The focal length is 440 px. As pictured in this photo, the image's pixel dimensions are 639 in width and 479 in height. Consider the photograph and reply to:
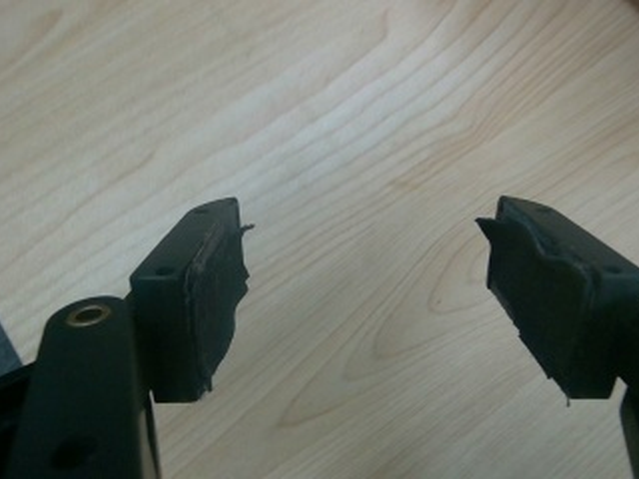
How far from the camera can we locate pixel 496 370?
17.4 centimetres

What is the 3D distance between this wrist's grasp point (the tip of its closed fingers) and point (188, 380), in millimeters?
53

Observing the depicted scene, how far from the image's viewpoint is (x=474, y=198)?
19.2 cm

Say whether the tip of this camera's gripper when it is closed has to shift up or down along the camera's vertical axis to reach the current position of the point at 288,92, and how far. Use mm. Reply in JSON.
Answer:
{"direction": "up", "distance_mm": 65}

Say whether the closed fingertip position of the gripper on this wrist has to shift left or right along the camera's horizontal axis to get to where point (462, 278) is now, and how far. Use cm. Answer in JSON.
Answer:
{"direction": "right", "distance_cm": 5.2}

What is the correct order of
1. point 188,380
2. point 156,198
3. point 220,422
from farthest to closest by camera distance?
point 156,198, point 220,422, point 188,380

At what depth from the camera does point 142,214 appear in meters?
0.194

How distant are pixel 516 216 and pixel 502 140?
11.7 centimetres

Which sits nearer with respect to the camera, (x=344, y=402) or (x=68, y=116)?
(x=344, y=402)

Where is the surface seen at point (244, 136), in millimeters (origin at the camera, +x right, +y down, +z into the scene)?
(-34, -47, 202)

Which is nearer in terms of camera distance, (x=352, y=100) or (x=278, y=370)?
(x=278, y=370)

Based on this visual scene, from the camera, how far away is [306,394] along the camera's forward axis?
0.575 feet

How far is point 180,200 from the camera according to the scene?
0.640 feet

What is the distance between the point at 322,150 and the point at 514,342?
11.8 cm

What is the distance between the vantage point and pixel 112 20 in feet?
0.719

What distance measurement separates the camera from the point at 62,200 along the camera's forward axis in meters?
0.197

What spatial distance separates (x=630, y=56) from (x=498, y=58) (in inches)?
2.67

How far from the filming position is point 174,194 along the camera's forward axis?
196 mm

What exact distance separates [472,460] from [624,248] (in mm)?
113

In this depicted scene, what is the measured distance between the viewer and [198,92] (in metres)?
0.208

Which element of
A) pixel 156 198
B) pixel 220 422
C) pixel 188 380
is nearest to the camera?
pixel 188 380

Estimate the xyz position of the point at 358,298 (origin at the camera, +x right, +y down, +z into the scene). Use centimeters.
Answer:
(1.7, 2.5, 18.3)

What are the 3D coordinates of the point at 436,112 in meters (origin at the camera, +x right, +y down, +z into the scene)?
(0.055, -0.060, 0.202)

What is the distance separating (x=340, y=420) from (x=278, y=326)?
0.045 m

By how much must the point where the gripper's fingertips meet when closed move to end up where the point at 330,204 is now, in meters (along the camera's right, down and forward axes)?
(-0.005, -0.011, 0.085)

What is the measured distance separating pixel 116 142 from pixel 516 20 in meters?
0.205
